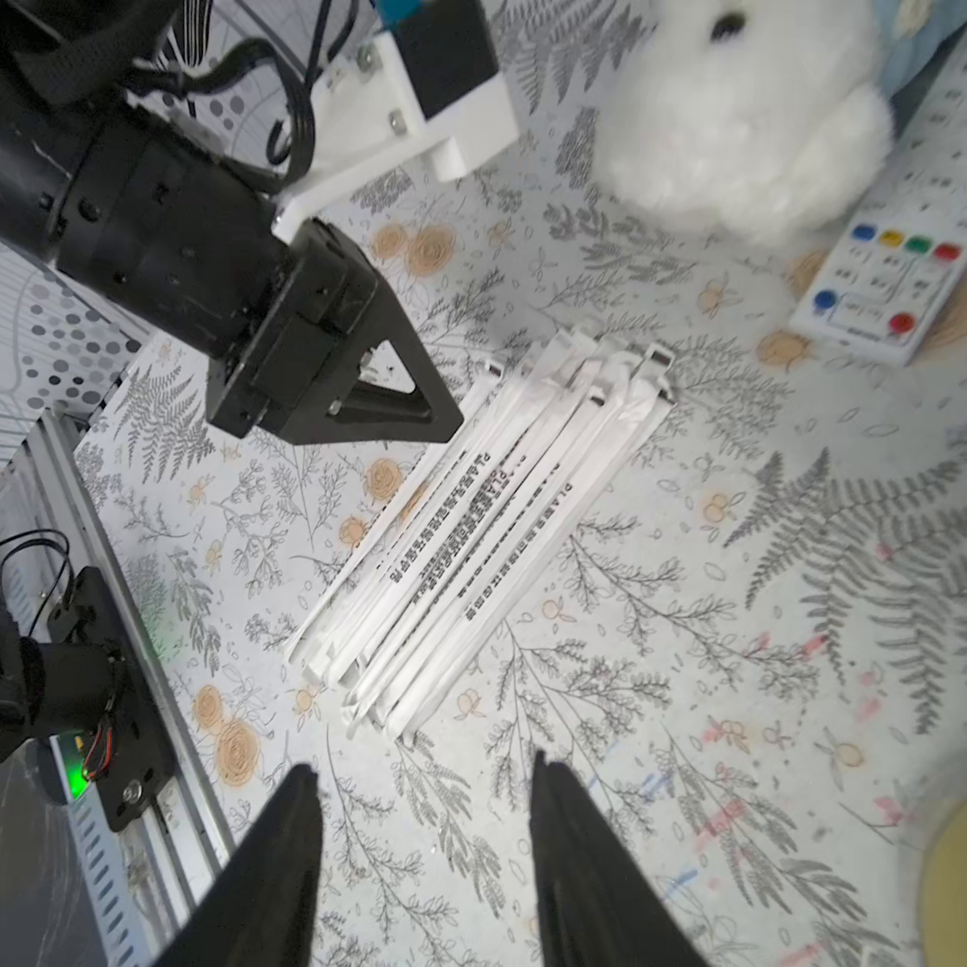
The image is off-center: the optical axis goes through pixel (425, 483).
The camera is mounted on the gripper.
Question: Position of the soft toy w.r.t. the fingertips, camera axes x right, y down, z forward, in centimetres.
Answer: (13.1, -18.4, 13.0)

